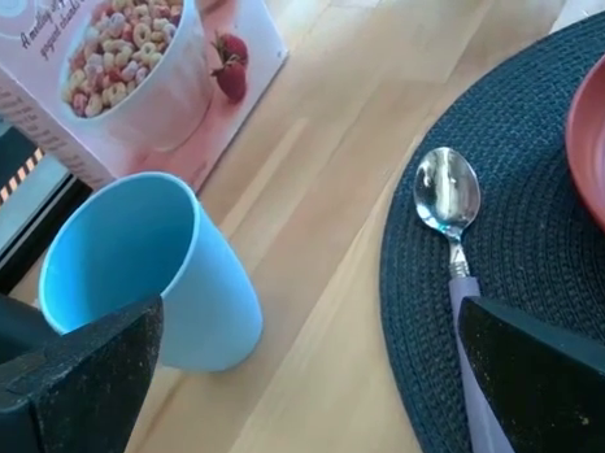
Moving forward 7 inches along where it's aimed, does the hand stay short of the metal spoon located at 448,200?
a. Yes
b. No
b
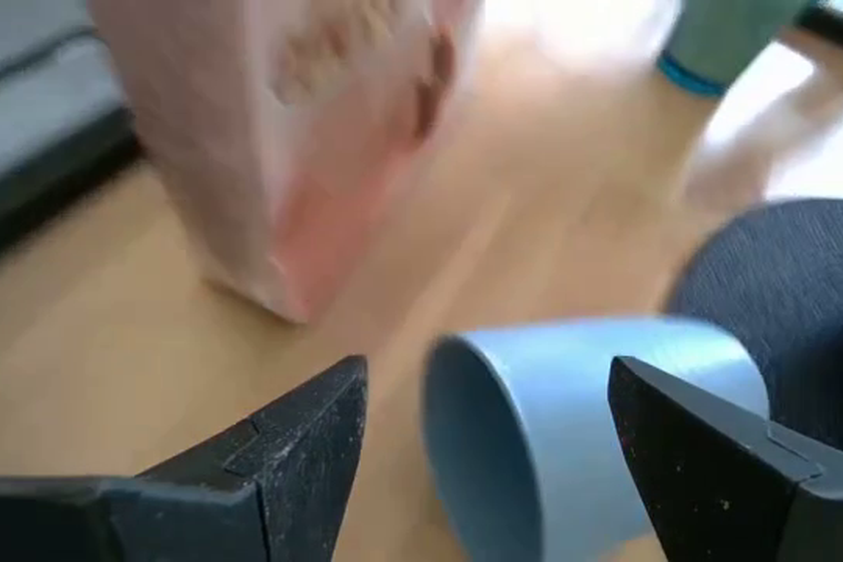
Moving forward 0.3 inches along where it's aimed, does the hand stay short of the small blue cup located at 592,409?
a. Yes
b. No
a
